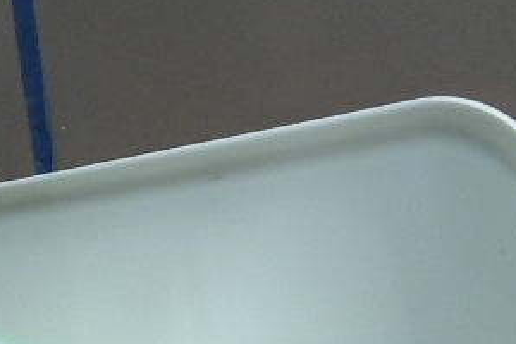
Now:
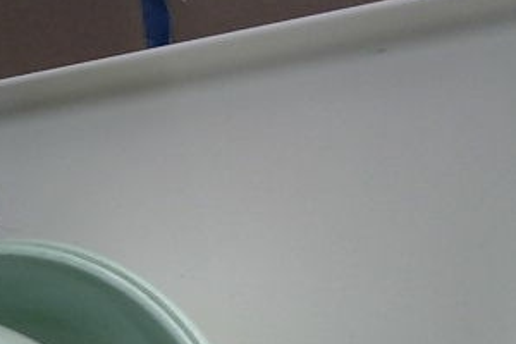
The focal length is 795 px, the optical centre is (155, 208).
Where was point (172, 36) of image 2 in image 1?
[55, 160]
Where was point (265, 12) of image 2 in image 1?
[127, 142]
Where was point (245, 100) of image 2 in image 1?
[110, 218]
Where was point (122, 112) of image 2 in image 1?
[15, 225]
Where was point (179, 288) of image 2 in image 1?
out of view
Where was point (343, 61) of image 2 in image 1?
[187, 186]
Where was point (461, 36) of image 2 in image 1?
[281, 168]
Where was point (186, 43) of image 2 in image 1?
[62, 170]
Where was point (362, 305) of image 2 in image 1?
out of view
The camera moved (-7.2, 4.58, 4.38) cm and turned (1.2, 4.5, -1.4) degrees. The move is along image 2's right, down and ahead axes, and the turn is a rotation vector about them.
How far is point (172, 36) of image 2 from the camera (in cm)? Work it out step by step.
Match in image 1: (55, 160)
Lens distortion: small
Corrected for the turn = (55, 160) rotated by (-1.2, -4.5, 1.4) degrees = (-8, 173)
Parallax in x = -8 - 172 = -180 px
Pixels from centre = -8 - 155 = -163 px
Depth = (focal length * move right - pixels from centre * move ahead) / parallax = (795 * (-7.2) - (-163) * 4.38) / (-180) = (-5724 - (-713.94)) / (-180) = -5010.06 / (-180) = 27.8 cm
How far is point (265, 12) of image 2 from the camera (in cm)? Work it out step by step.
Match in image 1: (127, 142)
Lens distortion: small
Corrected for the turn = (127, 142) rotated by (-1.2, -4.5, 1.4) degrees = (66, 157)
Parallax in x = 66 - 265 = -199 px
Pixels from centre = 66 - 155 = -89 px
Depth = (focal length * move right - pixels from centre * move ahead) / parallax = (795 * (-7.2) - (-89) * 4.38) / (-199) = (-5724 - (-389.82)) / (-199) = -5334.18 / (-199) = 26.8 cm
